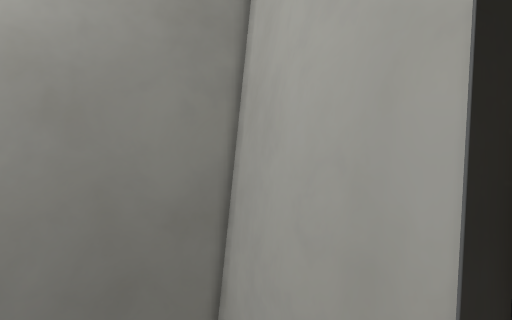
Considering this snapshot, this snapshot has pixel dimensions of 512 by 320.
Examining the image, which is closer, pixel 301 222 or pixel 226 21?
pixel 301 222

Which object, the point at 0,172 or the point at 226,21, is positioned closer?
the point at 0,172

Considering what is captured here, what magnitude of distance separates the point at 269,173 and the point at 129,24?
1.681 ft

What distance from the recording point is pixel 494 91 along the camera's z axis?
13.8 centimetres

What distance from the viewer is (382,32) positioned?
267 mm

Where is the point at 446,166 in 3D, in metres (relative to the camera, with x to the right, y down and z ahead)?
(0.131, 0.004, 0.192)

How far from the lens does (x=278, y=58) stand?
0.52 meters

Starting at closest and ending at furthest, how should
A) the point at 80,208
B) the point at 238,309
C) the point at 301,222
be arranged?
the point at 301,222 → the point at 238,309 → the point at 80,208

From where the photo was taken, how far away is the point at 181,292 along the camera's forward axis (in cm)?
69.8

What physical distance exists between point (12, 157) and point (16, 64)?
200 millimetres

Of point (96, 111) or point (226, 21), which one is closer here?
point (96, 111)

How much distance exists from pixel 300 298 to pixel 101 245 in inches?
19.87

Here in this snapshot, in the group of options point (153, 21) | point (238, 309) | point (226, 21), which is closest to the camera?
point (238, 309)

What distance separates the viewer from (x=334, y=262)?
0.30 meters

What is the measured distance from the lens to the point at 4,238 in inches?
23.06

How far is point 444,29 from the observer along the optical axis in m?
0.21

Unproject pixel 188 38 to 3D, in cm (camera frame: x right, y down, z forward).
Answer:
(-17.4, -31.3, 71.9)

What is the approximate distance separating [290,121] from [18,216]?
1.996ft

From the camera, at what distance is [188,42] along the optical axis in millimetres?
719

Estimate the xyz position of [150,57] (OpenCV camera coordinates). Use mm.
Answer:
(-260, -253, 688)

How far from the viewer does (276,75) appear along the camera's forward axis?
1.717ft

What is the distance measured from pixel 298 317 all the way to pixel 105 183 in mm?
521

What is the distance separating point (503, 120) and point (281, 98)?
36.7cm
